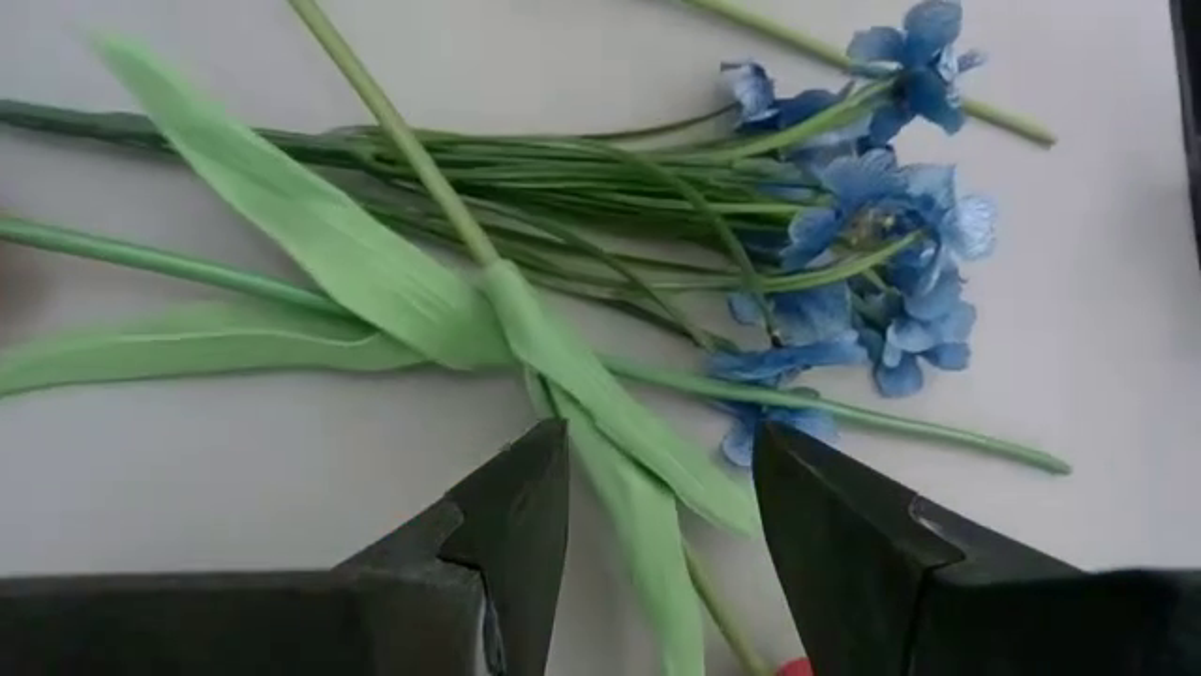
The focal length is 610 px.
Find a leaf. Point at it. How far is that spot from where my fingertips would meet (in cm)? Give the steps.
Where the fingertips would meet: at (663, 450), depth ≈ 11.0 cm
Leaf: at (201, 338), depth ≈ 11.2 cm
Ahead = object depth - fingertip depth = 11.2 - 11.0 = 0.2 cm
Right of the fingertips ≈ -8.5 cm
Down from the fingertips ≈ -2.0 cm
Straight-line distance = √(ahead² + right² + down²) = √(0.2² + (-8.5)² + (-2.0)²) = 8.7 cm
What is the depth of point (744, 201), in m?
0.158
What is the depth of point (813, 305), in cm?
14.9
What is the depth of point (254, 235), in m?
0.126
